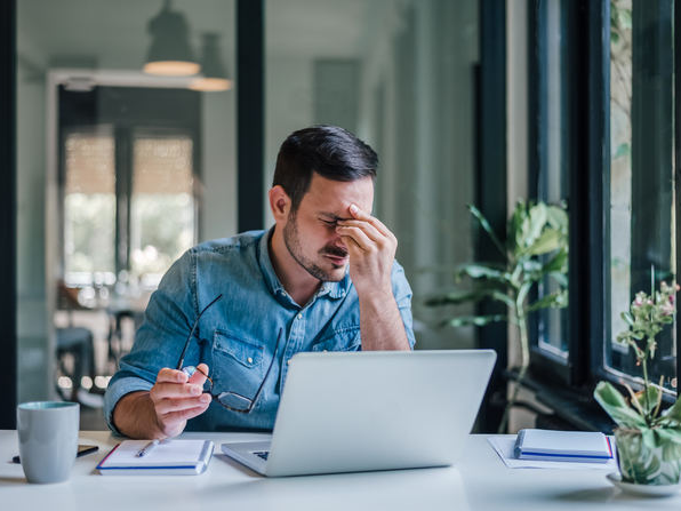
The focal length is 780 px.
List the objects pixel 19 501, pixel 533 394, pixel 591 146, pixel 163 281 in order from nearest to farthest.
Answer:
pixel 19 501 → pixel 163 281 → pixel 591 146 → pixel 533 394

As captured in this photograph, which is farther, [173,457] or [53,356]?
[53,356]

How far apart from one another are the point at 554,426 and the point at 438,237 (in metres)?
1.04

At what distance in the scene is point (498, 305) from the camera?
3338mm

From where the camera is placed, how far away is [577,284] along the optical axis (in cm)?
261

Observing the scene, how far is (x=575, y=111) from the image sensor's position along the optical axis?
262cm

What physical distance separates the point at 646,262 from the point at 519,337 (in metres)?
1.14

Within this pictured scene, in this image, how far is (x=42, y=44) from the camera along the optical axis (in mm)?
3287

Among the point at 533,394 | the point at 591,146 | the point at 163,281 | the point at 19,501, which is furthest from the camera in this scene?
the point at 533,394

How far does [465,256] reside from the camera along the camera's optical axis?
3.40m

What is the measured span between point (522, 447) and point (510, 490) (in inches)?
7.6

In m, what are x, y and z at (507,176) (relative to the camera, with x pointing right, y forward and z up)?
(0.72, 3.38, 0.34)

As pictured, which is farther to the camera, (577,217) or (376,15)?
(376,15)

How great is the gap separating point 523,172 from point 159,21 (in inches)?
65.8

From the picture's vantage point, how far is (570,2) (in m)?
2.72

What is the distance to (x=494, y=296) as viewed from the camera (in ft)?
10.3

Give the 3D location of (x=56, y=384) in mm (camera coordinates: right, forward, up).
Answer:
(-1193, 3319, -543)

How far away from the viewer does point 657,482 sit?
3.85 feet

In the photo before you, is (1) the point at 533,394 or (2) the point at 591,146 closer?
(2) the point at 591,146

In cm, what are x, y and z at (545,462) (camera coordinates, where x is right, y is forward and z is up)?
(36, 138, -37)

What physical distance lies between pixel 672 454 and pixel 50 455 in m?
0.95

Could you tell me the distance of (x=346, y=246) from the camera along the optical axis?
1913 mm

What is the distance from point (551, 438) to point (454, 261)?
6.41ft
